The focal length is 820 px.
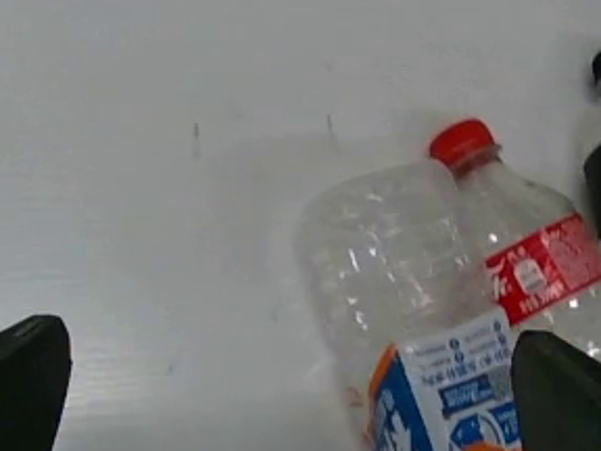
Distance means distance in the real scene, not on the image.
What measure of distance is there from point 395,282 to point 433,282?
0.019 meters

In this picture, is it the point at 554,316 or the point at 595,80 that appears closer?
the point at 554,316

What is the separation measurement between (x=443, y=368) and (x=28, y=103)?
206 millimetres

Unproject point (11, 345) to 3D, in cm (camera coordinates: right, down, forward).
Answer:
(-4.5, 1.9, 12.8)

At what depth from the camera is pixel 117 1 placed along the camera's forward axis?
0.375 meters

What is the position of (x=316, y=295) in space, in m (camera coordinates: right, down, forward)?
(0.007, 0.031, 0.365)

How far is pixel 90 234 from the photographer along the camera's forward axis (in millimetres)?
347

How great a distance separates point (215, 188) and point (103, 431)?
11.3 cm

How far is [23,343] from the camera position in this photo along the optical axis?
131 millimetres

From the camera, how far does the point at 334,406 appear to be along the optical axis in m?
0.355

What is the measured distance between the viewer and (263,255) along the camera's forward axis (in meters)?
0.363

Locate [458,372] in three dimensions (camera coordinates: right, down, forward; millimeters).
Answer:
(59, 55, 306)

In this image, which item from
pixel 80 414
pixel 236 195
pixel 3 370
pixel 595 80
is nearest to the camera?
pixel 3 370

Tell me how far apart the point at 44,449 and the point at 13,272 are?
20.8 cm

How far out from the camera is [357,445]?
0.353 meters

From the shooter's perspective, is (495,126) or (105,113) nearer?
(105,113)

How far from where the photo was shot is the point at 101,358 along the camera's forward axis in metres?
0.336

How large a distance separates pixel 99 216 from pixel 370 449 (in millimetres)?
149

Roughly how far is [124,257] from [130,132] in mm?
56

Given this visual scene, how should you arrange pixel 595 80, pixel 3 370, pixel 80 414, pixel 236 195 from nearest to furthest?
pixel 3 370
pixel 80 414
pixel 236 195
pixel 595 80

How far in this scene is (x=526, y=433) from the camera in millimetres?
136

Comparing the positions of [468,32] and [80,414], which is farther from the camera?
[468,32]

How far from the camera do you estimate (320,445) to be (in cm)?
35.0
